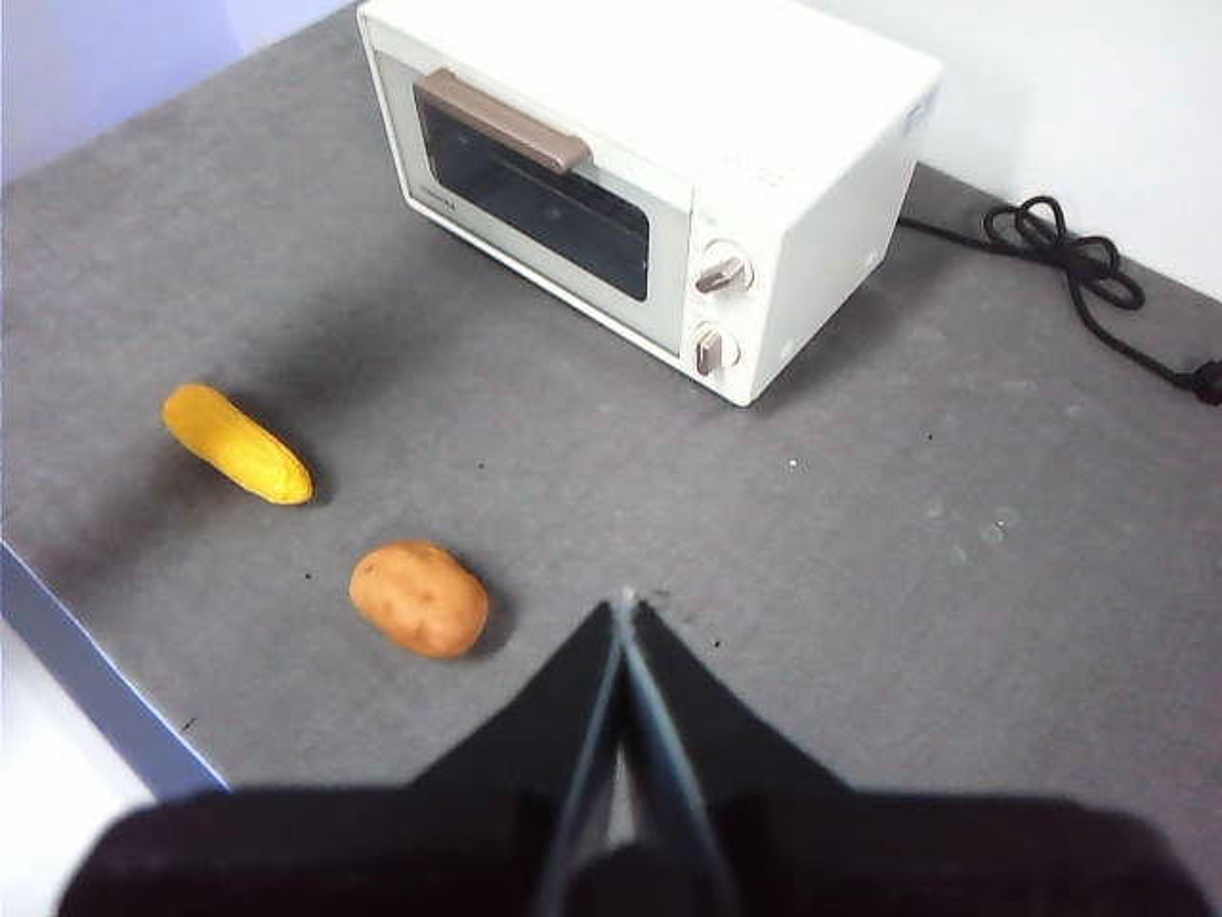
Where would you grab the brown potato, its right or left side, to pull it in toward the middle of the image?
right
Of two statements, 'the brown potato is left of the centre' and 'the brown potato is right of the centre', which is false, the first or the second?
the second
